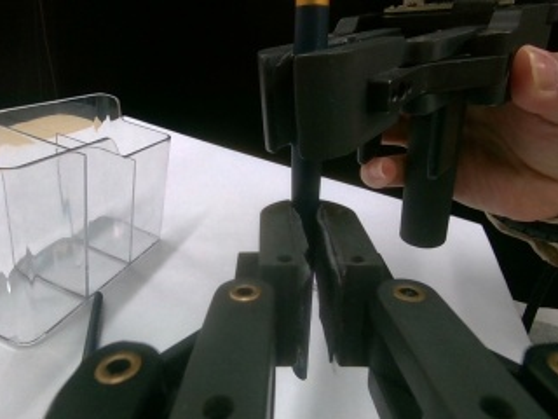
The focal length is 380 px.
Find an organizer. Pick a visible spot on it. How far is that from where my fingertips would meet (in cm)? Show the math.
Where the fingertips would meet: at (301, 234), depth ≈ 11.4 cm
Organizer: at (35, 178), depth ≈ 16.0 cm
Ahead = object depth - fingertip depth = 16.0 - 11.4 = 4.6 cm
Right of the fingertips ≈ -10.9 cm
Down from the fingertips ≈ -2.1 cm
Distance = √(ahead² + right² + down²) = √(4.6² + (-10.9)² + (-2.1)²) = 12.0 cm
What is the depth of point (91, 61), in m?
1.104
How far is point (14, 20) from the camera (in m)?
1.037
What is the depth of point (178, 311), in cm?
23.6
